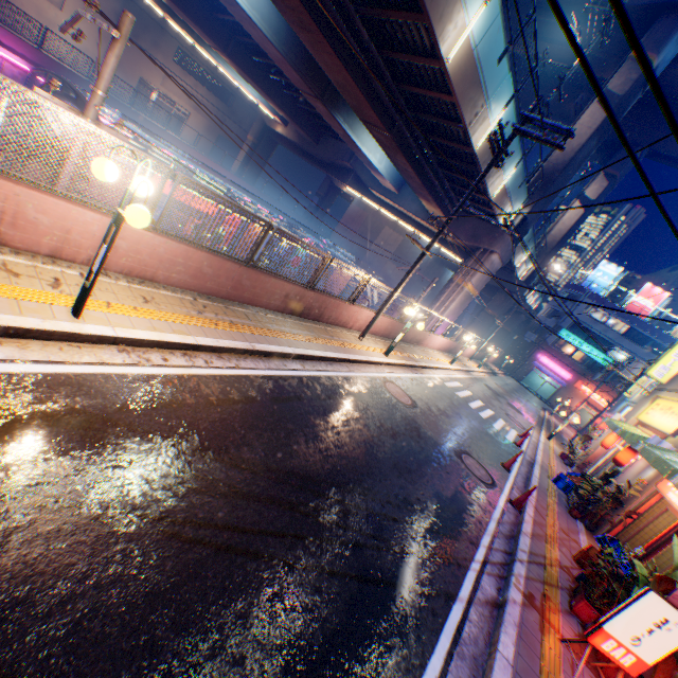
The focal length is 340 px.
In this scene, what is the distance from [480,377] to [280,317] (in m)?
23.2

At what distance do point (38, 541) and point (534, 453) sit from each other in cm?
1846

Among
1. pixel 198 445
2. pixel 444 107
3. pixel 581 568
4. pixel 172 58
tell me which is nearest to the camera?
pixel 198 445

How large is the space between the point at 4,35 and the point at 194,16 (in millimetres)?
10333

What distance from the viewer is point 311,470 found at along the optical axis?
5516 mm

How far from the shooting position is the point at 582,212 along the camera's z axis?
33.7 metres

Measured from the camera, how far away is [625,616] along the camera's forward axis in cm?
476

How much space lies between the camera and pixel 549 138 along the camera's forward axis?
10.5 metres

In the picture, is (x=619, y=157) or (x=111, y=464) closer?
(x=111, y=464)

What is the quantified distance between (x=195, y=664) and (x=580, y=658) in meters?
6.10

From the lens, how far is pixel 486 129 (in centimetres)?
1527

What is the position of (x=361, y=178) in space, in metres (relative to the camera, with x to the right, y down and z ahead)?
(2.04, -14.40, 30.41)

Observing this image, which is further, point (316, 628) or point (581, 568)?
point (581, 568)

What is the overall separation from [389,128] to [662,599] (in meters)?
17.9

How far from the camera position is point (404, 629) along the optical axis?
13.5ft

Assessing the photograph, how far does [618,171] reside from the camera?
106 ft

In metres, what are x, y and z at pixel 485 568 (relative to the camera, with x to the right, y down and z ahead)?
(2.67, 4.18, 6.18)

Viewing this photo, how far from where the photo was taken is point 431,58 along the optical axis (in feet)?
38.5

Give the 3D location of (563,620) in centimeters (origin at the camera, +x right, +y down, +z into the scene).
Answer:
(391, 491, 592)

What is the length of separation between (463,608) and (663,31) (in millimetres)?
32566

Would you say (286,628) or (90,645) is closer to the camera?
(90,645)

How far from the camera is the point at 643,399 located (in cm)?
1728

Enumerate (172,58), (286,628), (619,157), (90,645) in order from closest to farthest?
(90,645) < (286,628) < (619,157) < (172,58)
